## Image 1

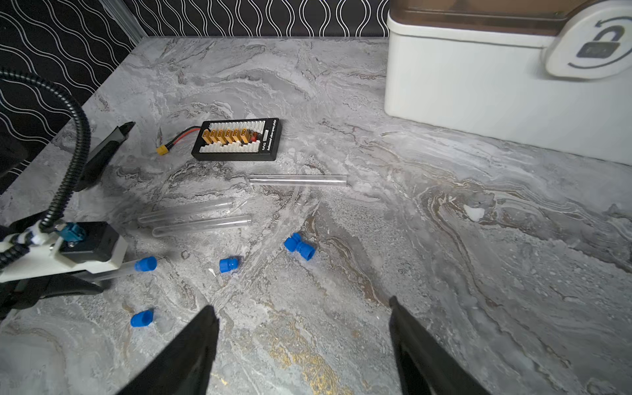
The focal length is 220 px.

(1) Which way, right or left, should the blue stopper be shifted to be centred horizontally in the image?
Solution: right
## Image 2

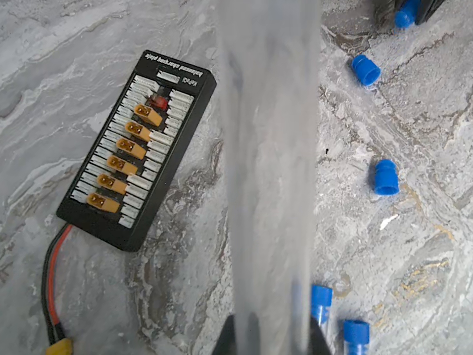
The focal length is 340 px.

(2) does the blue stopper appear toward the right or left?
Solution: right
